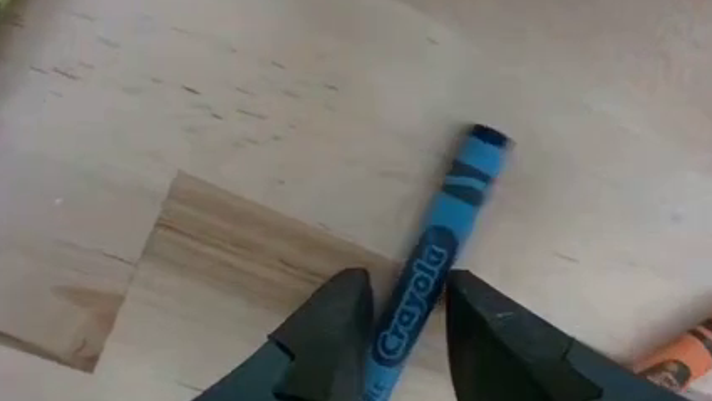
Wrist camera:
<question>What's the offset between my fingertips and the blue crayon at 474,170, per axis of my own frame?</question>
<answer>1.1cm to the right, then 2.6cm up, then 0.4cm forward</answer>
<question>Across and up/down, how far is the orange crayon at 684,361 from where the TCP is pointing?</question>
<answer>5.9cm to the right, then 1.7cm down</answer>
